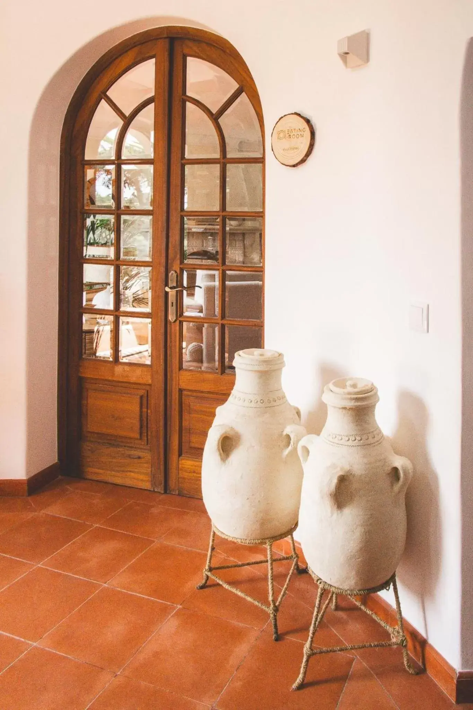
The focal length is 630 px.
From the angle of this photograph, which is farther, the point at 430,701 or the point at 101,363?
the point at 101,363

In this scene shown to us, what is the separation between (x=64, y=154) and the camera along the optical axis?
3.54m

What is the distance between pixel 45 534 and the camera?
3072 mm

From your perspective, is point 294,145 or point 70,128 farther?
point 70,128

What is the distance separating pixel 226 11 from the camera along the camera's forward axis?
2.90 m

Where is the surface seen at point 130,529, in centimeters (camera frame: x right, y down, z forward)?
(-53, 87, 312)

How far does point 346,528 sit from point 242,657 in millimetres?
627

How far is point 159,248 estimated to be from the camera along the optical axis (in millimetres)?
3393

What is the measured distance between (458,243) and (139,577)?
73.7 inches

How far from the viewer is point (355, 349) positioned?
8.17 feet

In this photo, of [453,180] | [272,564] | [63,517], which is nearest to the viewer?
[453,180]

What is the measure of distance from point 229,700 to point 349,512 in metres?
0.71

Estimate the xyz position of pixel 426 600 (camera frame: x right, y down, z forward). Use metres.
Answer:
(0.65, 0.84, 2.14)

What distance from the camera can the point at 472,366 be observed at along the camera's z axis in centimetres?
192

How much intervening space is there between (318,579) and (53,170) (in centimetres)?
261

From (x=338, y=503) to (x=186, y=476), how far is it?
1605 millimetres

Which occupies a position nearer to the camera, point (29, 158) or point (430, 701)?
point (430, 701)

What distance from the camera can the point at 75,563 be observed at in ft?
9.21

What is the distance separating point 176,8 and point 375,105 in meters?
1.35

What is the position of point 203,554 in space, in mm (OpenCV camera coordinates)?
(-154, 923, 2898)

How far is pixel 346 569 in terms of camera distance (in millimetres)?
2047

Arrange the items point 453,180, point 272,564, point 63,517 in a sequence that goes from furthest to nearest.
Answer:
1. point 63,517
2. point 272,564
3. point 453,180

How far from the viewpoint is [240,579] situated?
270cm
